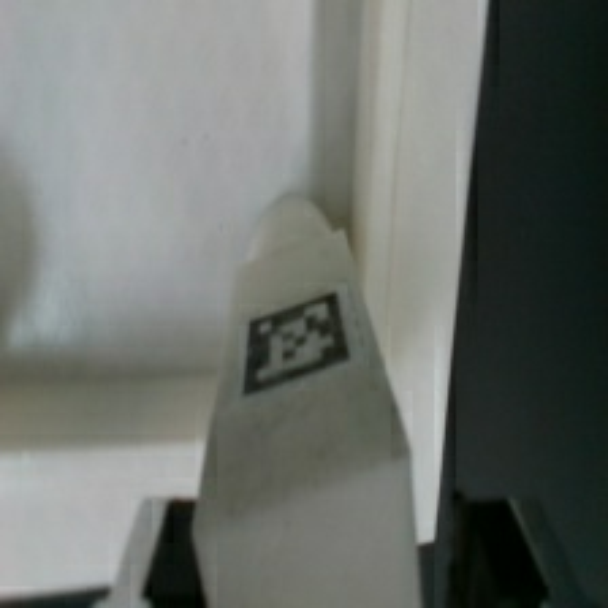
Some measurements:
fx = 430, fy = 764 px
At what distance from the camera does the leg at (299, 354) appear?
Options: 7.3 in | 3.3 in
3.3 in
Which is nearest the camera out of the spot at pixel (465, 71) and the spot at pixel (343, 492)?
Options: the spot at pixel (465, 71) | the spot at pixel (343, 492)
the spot at pixel (343, 492)
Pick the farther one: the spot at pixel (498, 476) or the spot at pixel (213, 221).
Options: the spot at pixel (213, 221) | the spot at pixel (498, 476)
the spot at pixel (498, 476)
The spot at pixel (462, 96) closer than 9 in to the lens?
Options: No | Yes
Yes
